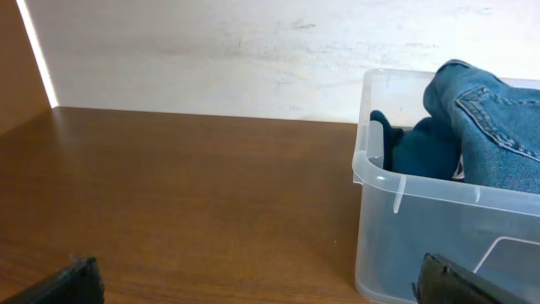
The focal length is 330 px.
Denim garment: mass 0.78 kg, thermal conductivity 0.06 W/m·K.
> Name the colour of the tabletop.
The tabletop is brown.
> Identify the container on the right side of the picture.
A clear plastic bin
> How far into the scene is pixel 108,266, counting from the camera?
Approximately 31.5 cm
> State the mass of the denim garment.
0.78 kg
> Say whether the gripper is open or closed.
The gripper is open.
> Can you tell me which is farther away, the white wall at 243,45 or pixel 435,159?
The white wall at 243,45
> How far is the white wall at 243,45 away from pixel 99,191?
Approximately 33.9 cm
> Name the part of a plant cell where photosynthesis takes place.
Photosynthesis takes place in the chloroplasts.
> Can you tell how far pixel 297,37 is from the camera?
Approximately 56.3 cm
